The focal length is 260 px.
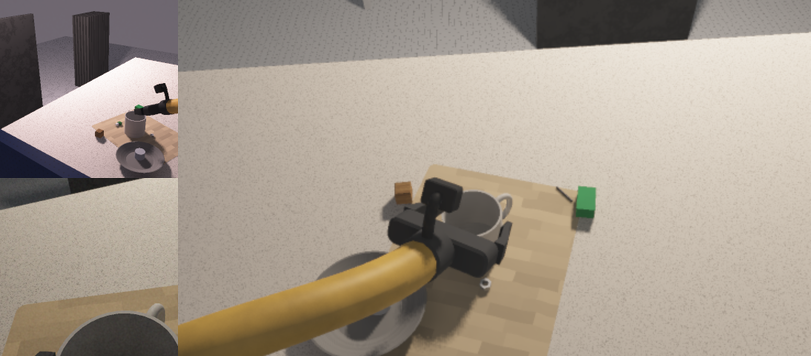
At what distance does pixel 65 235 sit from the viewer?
1.598ft

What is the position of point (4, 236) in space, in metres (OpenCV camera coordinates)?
(-0.152, -0.056, 0.518)

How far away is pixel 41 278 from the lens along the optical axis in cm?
40.0

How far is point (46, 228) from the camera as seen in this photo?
1.711 ft

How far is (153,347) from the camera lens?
0.218m

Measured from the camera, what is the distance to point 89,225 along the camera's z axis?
0.506m

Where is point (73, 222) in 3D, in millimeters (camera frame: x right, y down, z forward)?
(-29, -88, 525)

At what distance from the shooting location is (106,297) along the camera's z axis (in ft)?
1.126

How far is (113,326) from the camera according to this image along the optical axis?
0.217m

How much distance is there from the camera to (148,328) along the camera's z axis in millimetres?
207

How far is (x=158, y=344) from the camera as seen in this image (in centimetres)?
21.0
